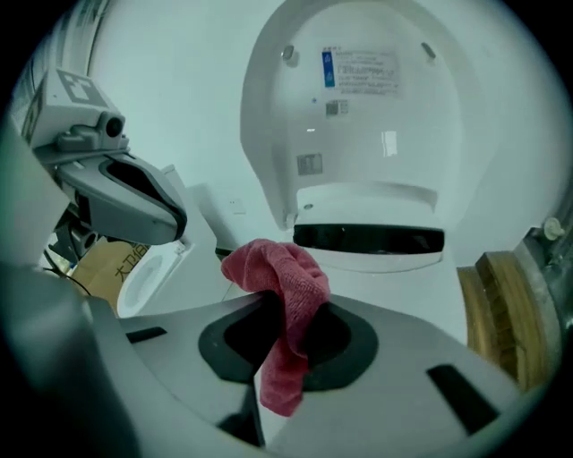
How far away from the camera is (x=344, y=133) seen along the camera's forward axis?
0.690 feet

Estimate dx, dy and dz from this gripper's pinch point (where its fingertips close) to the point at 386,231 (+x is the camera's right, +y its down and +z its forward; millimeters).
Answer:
(181, -42, 102)

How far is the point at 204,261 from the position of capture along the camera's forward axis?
597 mm

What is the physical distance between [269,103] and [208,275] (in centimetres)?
75.2

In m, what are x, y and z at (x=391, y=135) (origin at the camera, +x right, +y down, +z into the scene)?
(0.187, -0.162, 0.181)

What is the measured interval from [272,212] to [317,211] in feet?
0.321

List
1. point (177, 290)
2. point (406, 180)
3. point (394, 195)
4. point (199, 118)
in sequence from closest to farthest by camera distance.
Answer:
point (406, 180), point (394, 195), point (199, 118), point (177, 290)

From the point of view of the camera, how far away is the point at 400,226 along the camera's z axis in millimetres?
202

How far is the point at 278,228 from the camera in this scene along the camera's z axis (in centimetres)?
31.3

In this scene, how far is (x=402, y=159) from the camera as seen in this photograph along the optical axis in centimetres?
19.2

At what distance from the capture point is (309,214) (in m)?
0.291

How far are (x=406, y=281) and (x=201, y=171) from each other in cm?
79.6

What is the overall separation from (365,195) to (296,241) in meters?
0.176

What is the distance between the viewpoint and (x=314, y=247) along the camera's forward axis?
0.254 meters

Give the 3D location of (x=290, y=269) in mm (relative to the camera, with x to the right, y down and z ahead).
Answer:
(2, 31, 89)

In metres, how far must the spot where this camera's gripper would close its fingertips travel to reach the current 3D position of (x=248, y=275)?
0.030

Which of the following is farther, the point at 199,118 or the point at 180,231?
the point at 199,118

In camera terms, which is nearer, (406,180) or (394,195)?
(406,180)

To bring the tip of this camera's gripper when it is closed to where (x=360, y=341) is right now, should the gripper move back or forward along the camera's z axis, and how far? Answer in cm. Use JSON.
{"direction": "back", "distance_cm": 6.5}

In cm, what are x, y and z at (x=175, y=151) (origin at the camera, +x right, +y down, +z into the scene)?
(-56.9, -37.0, 50.9)

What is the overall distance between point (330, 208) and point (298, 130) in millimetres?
174

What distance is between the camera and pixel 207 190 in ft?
1.992

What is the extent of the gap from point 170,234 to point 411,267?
13.49 inches

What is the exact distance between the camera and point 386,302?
0.194 metres

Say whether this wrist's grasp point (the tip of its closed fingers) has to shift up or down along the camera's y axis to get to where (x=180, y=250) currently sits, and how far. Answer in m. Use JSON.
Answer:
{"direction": "down", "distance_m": 0.062}

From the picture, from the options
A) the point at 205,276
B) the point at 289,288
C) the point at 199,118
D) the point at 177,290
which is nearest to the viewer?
the point at 289,288

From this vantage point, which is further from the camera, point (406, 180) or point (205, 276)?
point (205, 276)
